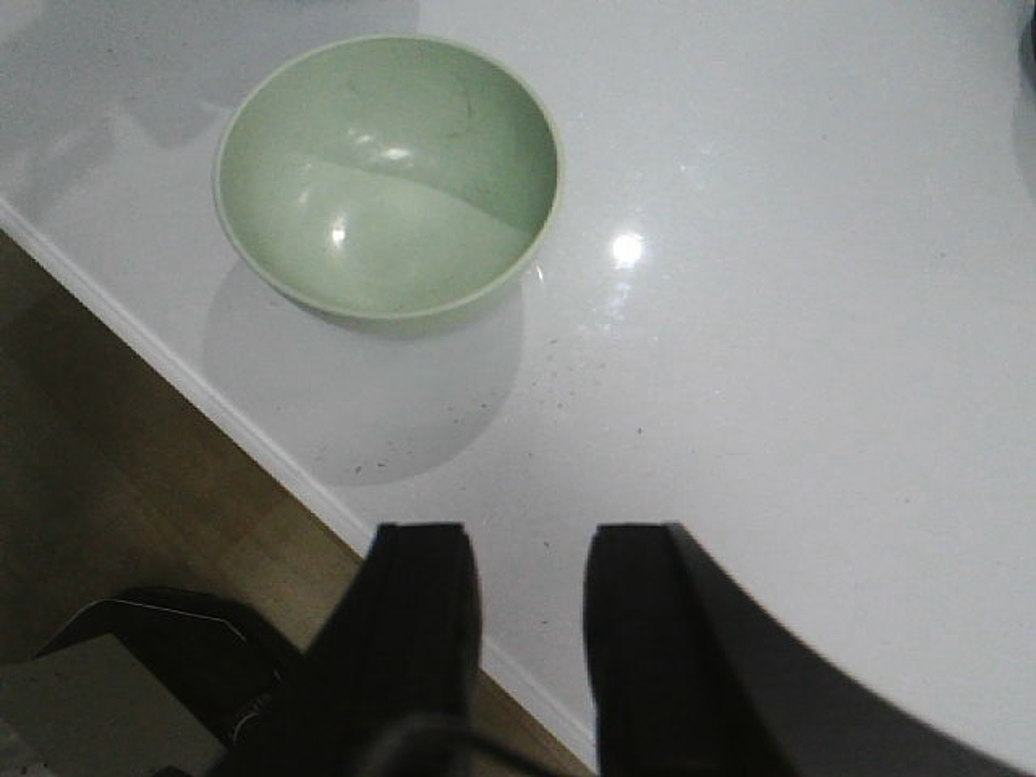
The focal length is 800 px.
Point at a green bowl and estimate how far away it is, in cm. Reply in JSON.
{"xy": [386, 169], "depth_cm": 36.7}
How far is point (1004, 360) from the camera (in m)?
0.355
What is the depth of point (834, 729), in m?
0.070
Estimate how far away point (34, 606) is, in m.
0.979
